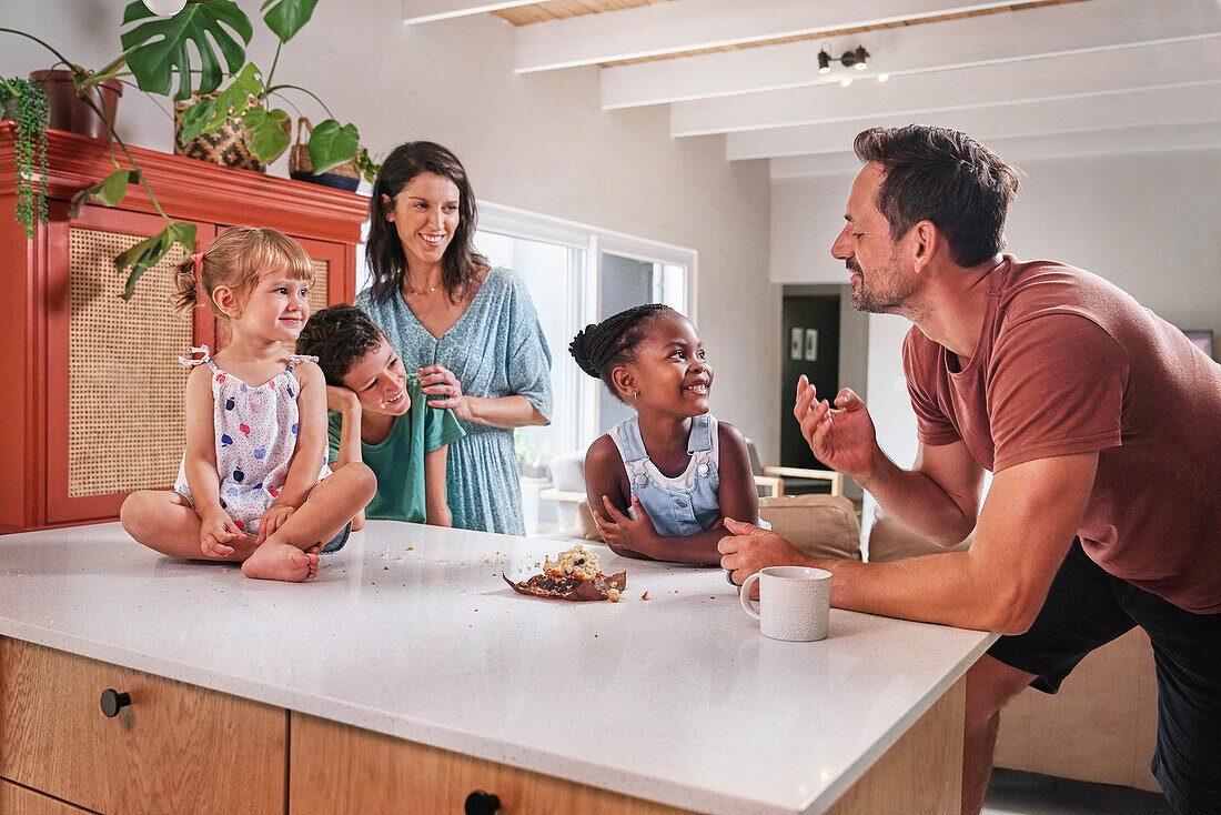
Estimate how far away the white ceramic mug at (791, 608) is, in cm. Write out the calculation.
Edges: (740, 603), (830, 603)
Real size ≈ 10.8 cm
Size in pixels = 830 − 740 = 90 px
Focal length ≈ 1000 px
Distance from the camera = focal length × real size ÷ size in pixels = 1000 × 10.8 ÷ 90 = 120.0 cm
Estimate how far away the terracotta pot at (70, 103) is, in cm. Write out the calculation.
Edges: (30, 76), (121, 94)
Real size ≈ 20.2 cm
Size in pixels = √((121 − 30)² + (94 − 76)²) = 93 px
Distance from the camera = focal length × real size ÷ size in pixels = 1000 × 20.2 ÷ 93 = 217.2 cm
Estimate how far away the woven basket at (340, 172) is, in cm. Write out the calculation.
Edges: (289, 154), (361, 172)
Real size ≈ 20.6 cm
Size in pixels = √((361 − 289)² + (172 − 154)²) = 74 px
Distance from the camera = focal length × real size ÷ size in pixels = 1000 × 20.6 ÷ 74 = 278.4 cm
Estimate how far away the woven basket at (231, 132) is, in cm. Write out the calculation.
Edges: (173, 143), (268, 164)
Real size ≈ 23.8 cm
Size in pixels = √((268 − 173)² + (164 − 143)²) = 97 px
Distance from the camera = focal length × real size ÷ size in pixels = 1000 × 23.8 ÷ 97 = 245.4 cm
